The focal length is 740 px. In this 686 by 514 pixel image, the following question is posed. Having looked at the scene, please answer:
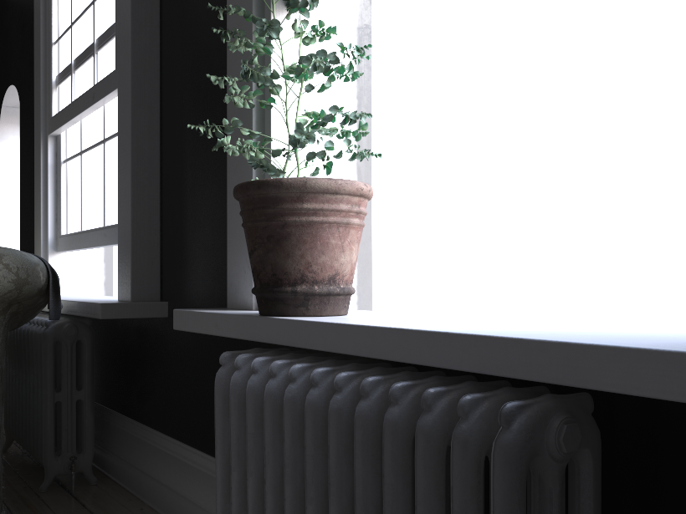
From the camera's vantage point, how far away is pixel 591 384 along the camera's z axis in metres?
1.08

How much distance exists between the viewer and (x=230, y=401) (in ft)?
5.96

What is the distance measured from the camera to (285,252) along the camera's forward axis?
1.84m

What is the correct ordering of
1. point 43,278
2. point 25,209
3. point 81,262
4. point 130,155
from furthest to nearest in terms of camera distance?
point 25,209
point 81,262
point 130,155
point 43,278

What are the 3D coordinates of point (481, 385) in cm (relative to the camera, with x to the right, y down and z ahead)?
(25, 23, 133)

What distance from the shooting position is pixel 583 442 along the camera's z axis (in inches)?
46.9

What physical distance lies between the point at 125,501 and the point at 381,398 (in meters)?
2.33

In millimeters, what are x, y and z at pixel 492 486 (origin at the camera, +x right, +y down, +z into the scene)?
(222, 343, 1106)

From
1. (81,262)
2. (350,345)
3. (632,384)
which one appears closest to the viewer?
(632,384)

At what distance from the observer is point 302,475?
1.60 metres

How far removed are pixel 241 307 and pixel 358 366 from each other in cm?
80

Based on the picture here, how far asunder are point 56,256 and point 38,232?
0.71 ft

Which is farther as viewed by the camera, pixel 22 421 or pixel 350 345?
pixel 22 421

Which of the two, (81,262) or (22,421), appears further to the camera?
(81,262)

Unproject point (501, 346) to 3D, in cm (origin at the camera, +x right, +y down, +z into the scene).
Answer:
(26, 15, 123)

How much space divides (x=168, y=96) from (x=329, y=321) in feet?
6.23

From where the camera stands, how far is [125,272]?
323 cm

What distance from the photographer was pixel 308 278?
185 cm

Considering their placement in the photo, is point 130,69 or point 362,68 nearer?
point 362,68

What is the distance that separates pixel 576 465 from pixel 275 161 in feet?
4.42

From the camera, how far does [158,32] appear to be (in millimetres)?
3278

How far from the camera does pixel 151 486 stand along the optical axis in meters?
3.22

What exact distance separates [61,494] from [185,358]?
1033mm
